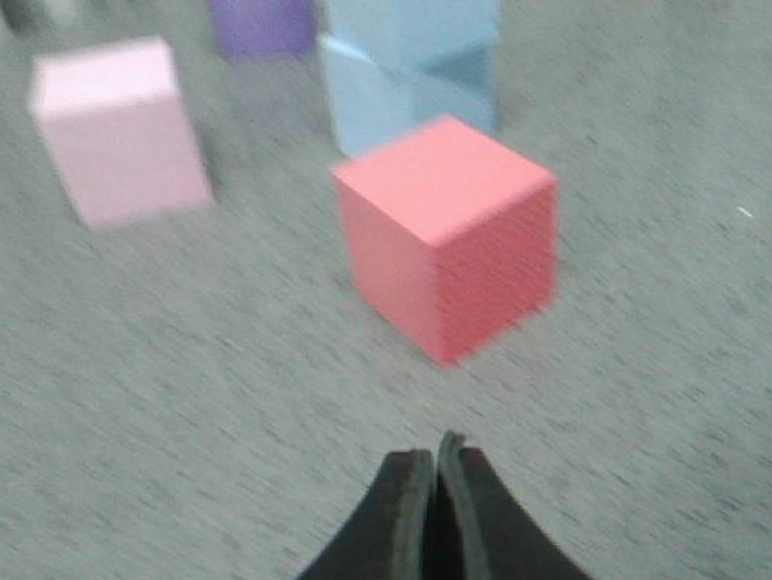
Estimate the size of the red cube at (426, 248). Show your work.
Actual size ~ 9.1 cm
Endpoints: (354, 282), (556, 188)
Size in the image = sqrt((556 - 354)**2 + (282 - 188)**2) = 223 px
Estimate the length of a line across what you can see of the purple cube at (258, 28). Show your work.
Actual size ~ 6.5 cm
Endpoints: (215, 28), (314, 28)
Size in the image = 314 - 215 = 99 px
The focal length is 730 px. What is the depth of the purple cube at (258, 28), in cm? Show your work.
Depth = focal length * actual size / size in the image = 730 * 6.5 / 99 = 47.9 cm
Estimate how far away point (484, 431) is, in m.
0.262
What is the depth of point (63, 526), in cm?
24.7
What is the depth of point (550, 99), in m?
0.438
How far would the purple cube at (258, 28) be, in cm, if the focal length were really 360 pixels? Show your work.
Depth = focal length * actual size / size in the image = 360 * 6.5 / 99 = 23.6 cm
